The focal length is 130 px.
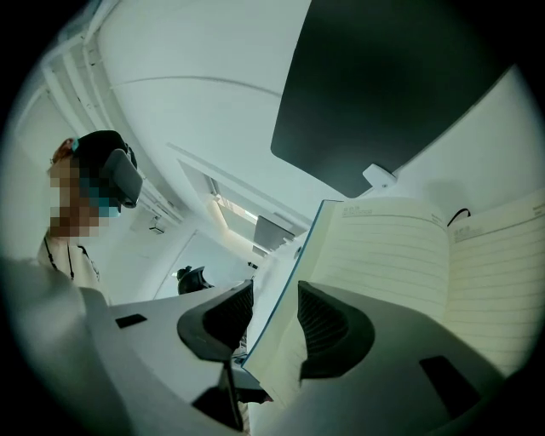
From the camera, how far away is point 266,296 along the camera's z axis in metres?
0.660

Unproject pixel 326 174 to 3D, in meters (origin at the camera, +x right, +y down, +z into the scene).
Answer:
(0.113, -0.096, 0.273)

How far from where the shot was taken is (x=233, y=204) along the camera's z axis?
149.6 centimetres

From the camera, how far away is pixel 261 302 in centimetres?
66.3

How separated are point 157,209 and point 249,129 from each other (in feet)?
7.880

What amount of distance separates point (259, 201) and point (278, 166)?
279 millimetres

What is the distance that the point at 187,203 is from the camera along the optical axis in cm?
208.0

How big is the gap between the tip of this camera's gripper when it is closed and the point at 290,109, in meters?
0.258

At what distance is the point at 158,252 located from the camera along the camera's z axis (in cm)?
226.3

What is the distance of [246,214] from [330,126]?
1430mm

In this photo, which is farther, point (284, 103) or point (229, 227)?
point (229, 227)

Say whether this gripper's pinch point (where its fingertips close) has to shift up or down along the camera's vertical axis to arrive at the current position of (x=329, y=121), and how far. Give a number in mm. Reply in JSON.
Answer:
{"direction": "up", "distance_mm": 214}

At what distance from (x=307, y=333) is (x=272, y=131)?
1.494 ft

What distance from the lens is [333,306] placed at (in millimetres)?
62

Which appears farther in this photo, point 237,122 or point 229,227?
point 229,227

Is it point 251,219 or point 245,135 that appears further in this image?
point 251,219

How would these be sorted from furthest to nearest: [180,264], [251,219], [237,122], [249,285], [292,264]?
[180,264] > [251,219] > [292,264] > [237,122] > [249,285]

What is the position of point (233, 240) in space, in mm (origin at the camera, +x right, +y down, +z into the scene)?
(-918, 498, 2695)

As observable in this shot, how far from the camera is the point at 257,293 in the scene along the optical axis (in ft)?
3.008

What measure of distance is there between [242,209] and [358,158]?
4.577ft

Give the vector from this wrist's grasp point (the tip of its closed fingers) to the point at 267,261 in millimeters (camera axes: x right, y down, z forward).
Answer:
(-84, 414, 1239)

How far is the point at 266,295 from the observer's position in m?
0.680

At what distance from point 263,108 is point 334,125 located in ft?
0.790

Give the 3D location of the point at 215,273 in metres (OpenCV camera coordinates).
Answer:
(-1.266, 1.180, 2.446)

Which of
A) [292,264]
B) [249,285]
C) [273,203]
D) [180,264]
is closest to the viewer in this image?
[249,285]

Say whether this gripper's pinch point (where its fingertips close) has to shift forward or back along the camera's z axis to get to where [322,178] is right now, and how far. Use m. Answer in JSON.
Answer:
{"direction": "forward", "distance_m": 0.180}

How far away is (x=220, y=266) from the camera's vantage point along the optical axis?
250.9cm
